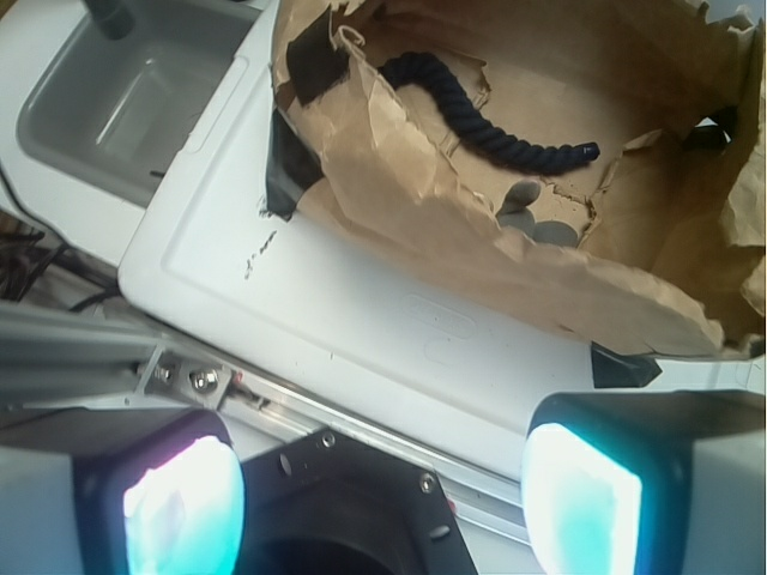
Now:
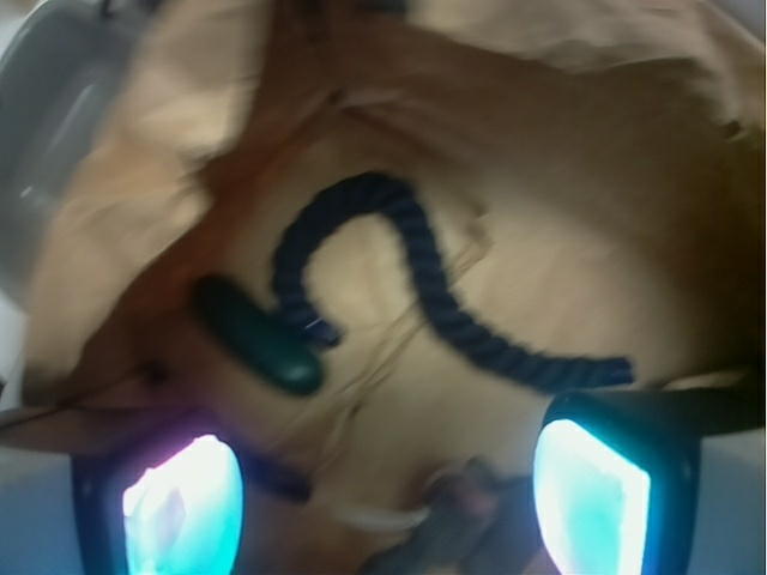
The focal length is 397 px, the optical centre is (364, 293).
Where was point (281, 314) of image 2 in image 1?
hidden
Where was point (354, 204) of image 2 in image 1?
[401, 72]
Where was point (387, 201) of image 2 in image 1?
[423, 67]
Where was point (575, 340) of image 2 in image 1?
[557, 141]
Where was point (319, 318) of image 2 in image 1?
hidden
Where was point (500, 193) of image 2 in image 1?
[491, 61]
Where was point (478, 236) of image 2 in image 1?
[483, 87]
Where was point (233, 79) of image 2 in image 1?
out of view
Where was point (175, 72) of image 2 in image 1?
out of view
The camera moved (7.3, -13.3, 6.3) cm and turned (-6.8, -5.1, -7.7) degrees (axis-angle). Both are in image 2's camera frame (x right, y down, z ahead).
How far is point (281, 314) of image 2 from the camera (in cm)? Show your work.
In image 1: hidden, so can't triangulate
Depth ≈ 17.3 cm
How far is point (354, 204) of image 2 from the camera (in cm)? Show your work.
In image 1: (401, 72)
Lens distortion: small
Without the rotation = (401, 72) rotated by (6.8, 5.1, 7.7) degrees = (477, 12)
Shift in y = 12 - 204 = -192 px
Pixels from centre = 12 - 293 = -281 px
Depth = (focal length * move down - pixels from centre * move ahead) / shift = (397 * (-13.3) - (-281) * 6.3) / (-192) = (-5280.1 - (-1770.3)) / (-192) = -3509.8 / (-192) = 18.3 cm
